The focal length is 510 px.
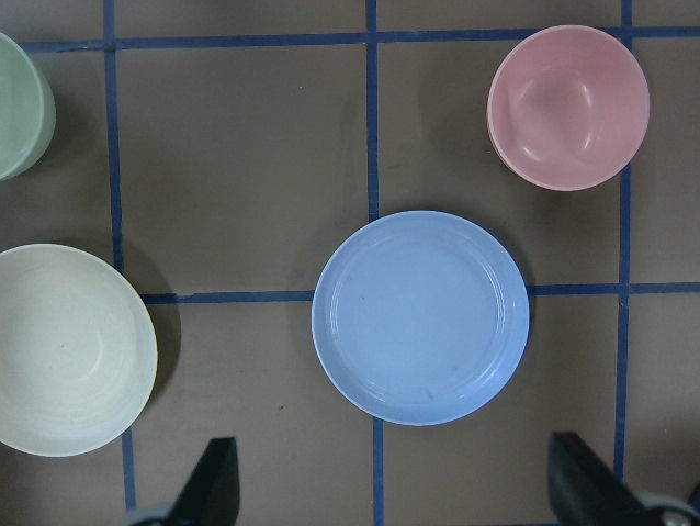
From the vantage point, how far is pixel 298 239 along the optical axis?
19.33 inches

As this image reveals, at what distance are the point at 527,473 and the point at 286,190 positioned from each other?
0.368 metres

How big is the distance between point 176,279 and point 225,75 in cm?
20.0

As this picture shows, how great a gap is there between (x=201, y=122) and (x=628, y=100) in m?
0.385

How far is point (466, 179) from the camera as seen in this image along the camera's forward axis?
485 mm

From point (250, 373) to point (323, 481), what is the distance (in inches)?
5.14

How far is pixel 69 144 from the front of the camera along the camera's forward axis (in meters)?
0.485

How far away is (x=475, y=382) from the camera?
49.2cm

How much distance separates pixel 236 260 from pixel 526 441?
0.337 metres

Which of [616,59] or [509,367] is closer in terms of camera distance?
[616,59]

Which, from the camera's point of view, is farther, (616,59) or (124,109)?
(124,109)

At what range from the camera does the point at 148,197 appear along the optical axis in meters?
0.488

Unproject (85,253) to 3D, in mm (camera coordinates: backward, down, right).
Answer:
(-463, -9, -241)

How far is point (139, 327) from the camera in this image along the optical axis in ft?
1.592

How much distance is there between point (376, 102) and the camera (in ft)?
1.572

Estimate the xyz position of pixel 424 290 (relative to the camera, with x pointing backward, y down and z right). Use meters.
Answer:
(-0.489, 0.026, 0.071)

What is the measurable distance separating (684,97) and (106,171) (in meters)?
0.556

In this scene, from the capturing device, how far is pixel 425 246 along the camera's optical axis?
1.585ft

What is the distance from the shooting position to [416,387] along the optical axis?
495 mm

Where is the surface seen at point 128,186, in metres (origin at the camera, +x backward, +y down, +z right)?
(-0.488, -0.074, -0.212)
